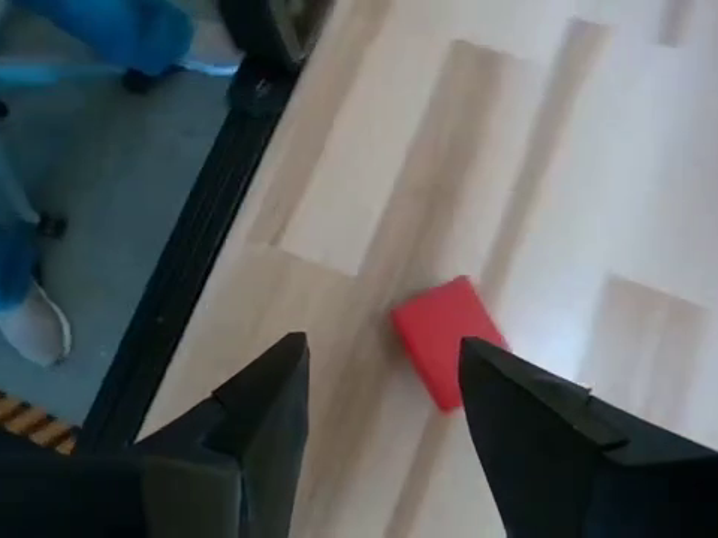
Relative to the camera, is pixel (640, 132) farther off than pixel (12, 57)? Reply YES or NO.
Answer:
NO
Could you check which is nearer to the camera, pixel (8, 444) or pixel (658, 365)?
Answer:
pixel (658, 365)
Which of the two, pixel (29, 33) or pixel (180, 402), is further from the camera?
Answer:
pixel (29, 33)
